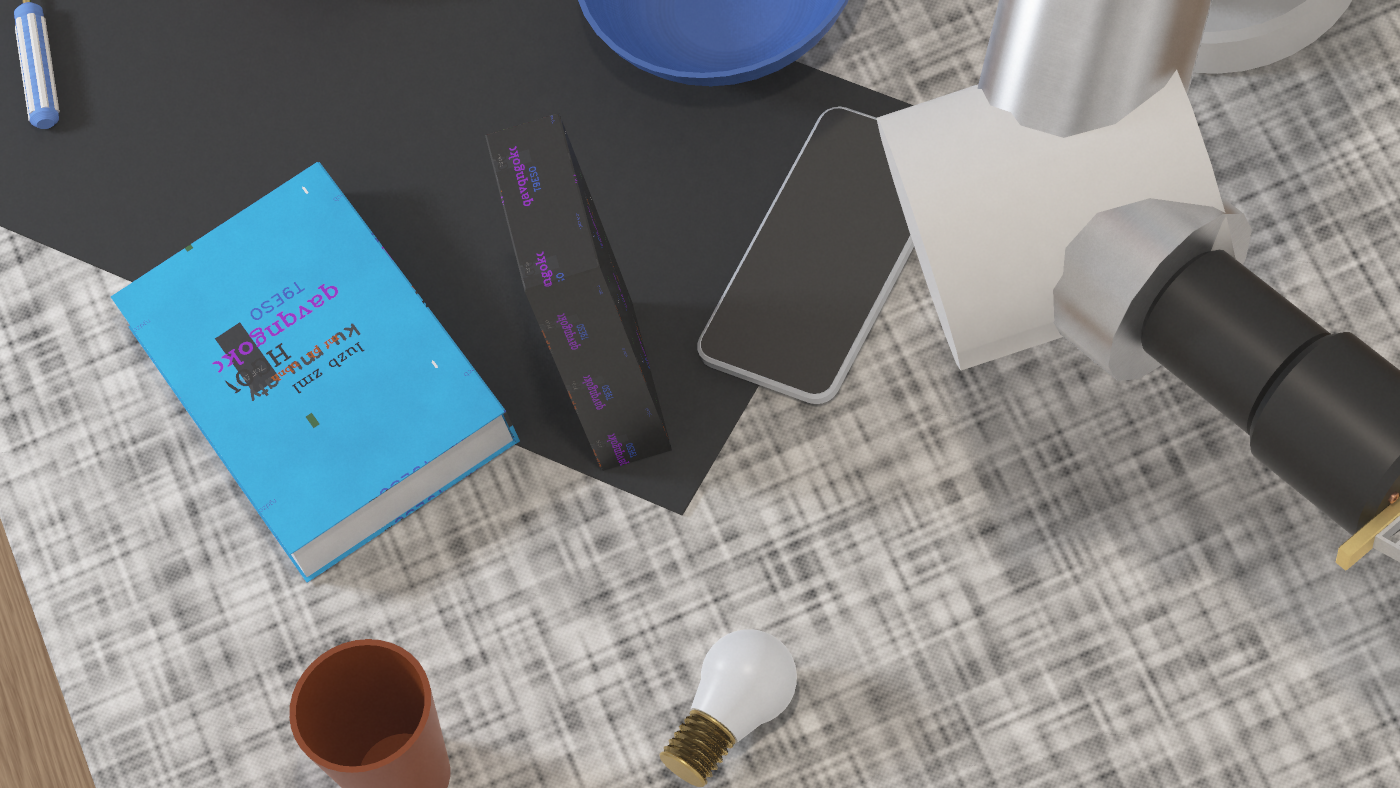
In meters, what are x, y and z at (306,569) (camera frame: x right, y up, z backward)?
(-0.187, -0.083, -2.064)

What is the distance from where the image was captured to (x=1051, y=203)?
5.706 ft

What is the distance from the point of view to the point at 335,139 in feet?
7.176

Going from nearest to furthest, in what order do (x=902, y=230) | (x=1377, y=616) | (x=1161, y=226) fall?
(x=1161, y=226)
(x=1377, y=616)
(x=902, y=230)

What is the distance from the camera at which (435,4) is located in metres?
2.216

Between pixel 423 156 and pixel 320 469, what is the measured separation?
0.640 ft

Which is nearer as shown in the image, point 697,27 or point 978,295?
point 978,295

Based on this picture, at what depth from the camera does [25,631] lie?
288.6cm

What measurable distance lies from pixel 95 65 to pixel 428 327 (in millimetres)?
270

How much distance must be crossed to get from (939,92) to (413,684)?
41.0 centimetres

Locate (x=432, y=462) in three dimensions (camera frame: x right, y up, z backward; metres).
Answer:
(-0.127, -0.032, -2.059)

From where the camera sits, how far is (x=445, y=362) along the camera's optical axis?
2077mm

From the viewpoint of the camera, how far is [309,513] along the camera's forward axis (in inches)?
80.74

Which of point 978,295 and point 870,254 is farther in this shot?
point 870,254

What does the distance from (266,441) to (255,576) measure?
0.065 m

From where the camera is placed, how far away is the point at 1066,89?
1.739m

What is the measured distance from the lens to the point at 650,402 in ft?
6.644
